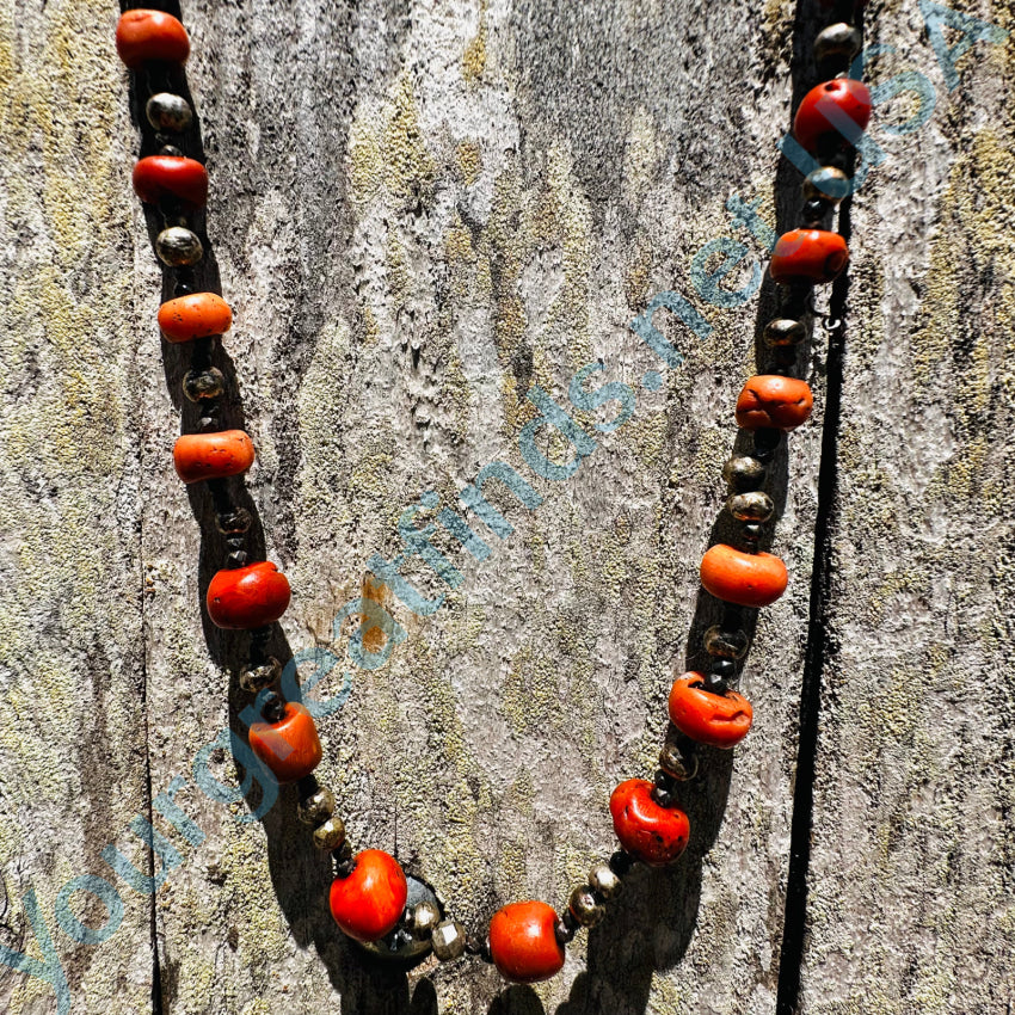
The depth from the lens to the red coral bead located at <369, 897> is 0.10 metres.
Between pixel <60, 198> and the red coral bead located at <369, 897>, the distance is 0.08 metres.
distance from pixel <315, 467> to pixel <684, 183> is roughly 0.05 metres
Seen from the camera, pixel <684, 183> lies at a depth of 0.10 metres.
